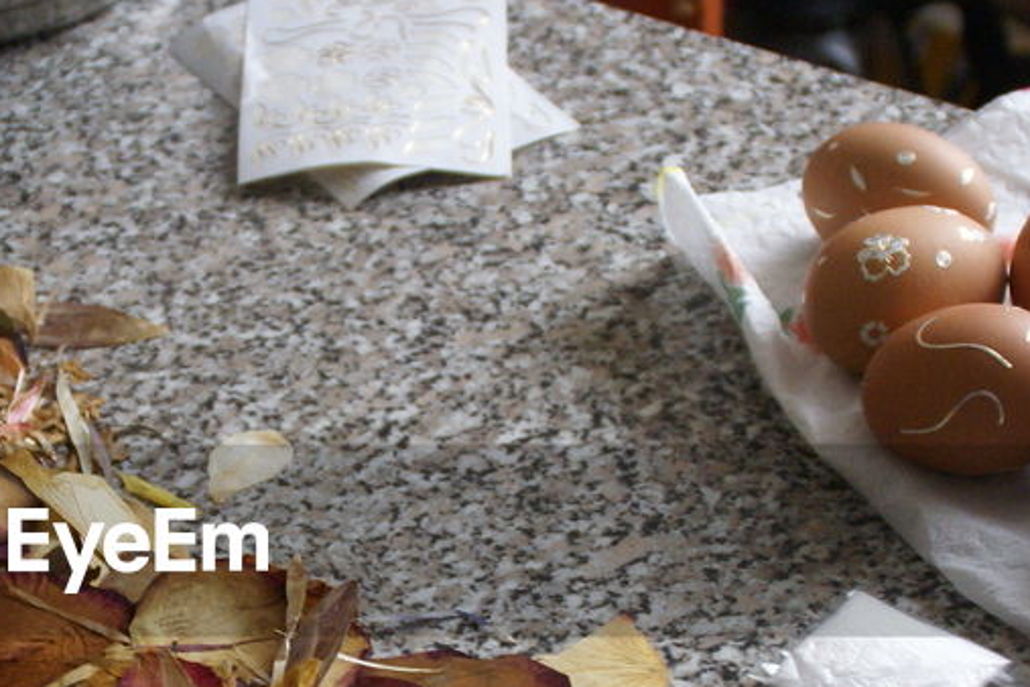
The embossed white napkin at (x=366, y=179) is how far from the camera? Answer in a sentence.
The picture puts the embossed white napkin at (x=366, y=179) at a depth of 80.2 centimetres.
